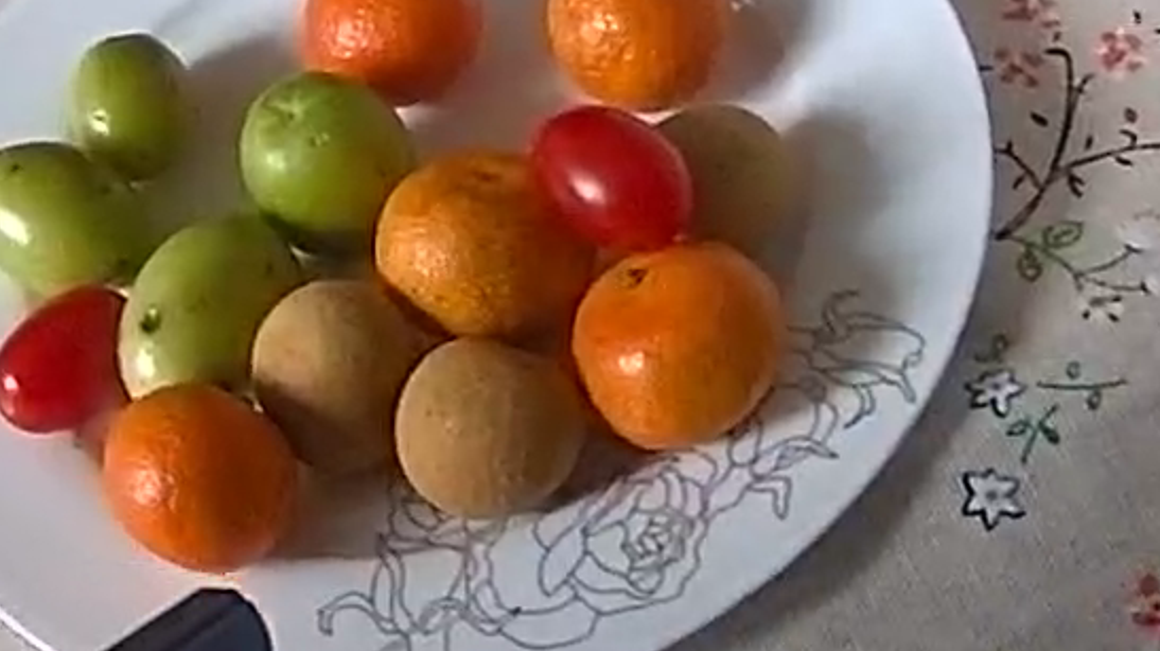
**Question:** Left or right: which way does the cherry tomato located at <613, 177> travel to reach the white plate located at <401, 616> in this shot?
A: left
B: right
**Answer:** A

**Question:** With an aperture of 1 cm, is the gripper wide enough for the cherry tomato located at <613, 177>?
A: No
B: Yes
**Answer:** A

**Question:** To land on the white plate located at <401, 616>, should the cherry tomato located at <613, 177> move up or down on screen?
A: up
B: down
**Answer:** B

